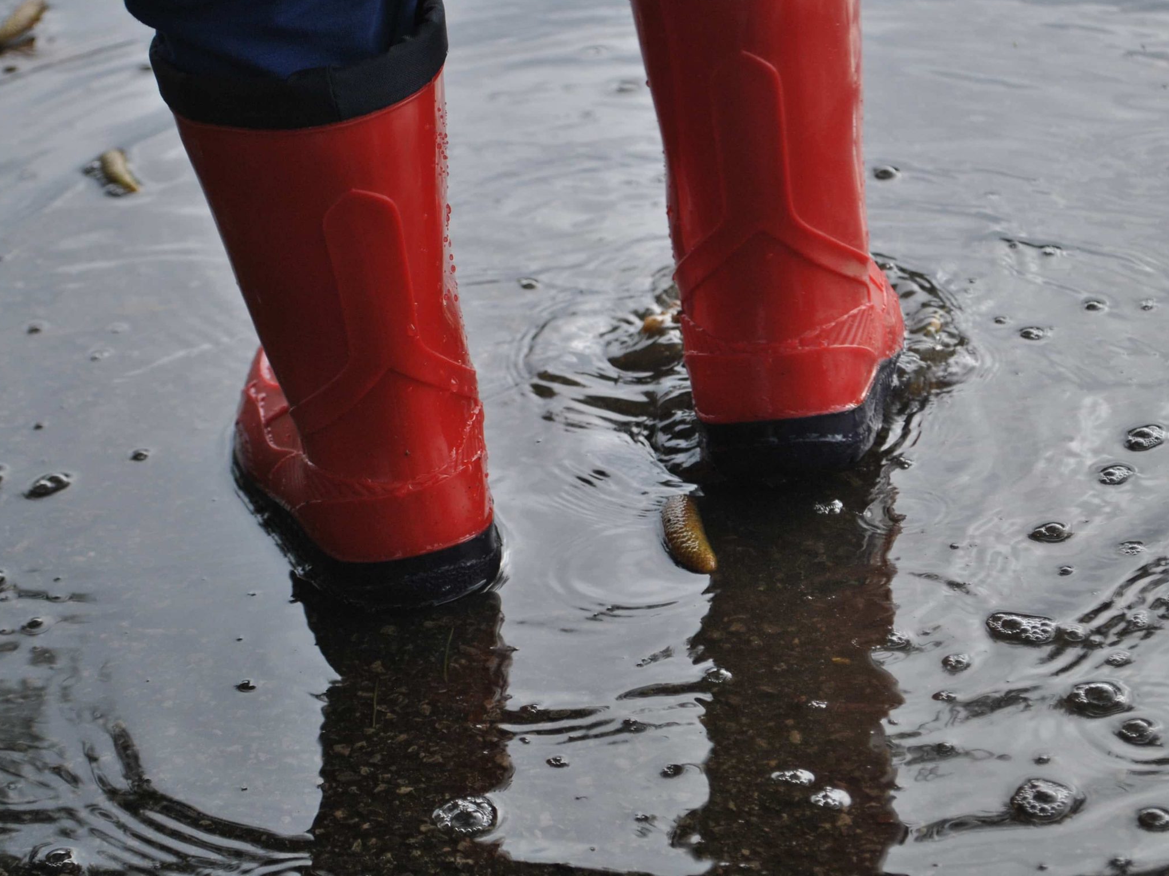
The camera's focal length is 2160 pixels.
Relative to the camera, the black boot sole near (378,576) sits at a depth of 0.894 meters.
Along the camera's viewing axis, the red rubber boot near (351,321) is 0.852 meters out.
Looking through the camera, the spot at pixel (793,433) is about 0.921 meters away.
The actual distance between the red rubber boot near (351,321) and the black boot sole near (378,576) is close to 0.113 meters.
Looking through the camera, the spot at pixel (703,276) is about 0.927 meters away.
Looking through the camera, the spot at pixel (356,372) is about 0.861 meters away.
